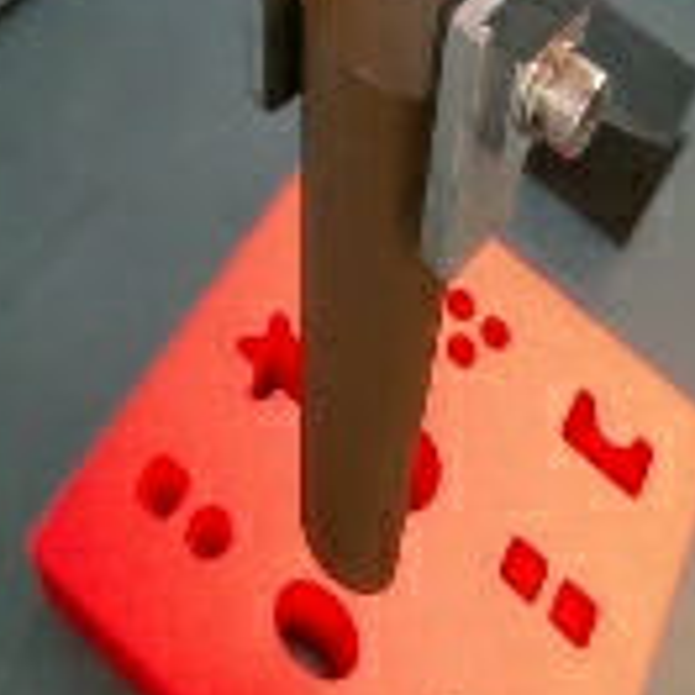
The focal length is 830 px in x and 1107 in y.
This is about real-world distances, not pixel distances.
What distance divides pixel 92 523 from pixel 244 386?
7.9 cm

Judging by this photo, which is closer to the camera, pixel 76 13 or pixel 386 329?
pixel 386 329

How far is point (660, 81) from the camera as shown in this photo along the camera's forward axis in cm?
53.5

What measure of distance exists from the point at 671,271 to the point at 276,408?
0.893 feet

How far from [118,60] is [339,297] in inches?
14.92

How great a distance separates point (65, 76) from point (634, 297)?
1.151ft

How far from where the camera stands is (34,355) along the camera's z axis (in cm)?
40.8

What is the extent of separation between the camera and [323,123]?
0.453 feet

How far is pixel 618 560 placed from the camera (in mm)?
368

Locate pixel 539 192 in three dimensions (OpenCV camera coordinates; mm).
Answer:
(118, -72, 511)

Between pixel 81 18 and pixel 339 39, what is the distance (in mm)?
418

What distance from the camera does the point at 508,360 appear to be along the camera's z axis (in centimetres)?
39.8

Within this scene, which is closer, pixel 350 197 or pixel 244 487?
pixel 350 197

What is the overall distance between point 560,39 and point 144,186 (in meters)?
0.382

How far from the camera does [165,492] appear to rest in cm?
36.5

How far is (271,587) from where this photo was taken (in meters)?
0.335

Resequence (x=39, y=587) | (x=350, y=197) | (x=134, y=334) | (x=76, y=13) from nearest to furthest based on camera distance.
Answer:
1. (x=350, y=197)
2. (x=39, y=587)
3. (x=134, y=334)
4. (x=76, y=13)

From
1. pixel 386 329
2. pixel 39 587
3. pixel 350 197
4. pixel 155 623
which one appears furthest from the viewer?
pixel 39 587

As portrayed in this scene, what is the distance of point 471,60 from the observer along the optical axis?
0.106 m

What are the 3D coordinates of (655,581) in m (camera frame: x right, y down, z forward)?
(0.135, 0.077, 0.368)

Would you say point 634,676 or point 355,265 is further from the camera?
point 634,676

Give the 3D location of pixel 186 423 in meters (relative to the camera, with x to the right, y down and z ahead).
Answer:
(-0.069, 0.024, 0.356)

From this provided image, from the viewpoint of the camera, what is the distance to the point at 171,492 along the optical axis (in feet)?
1.201
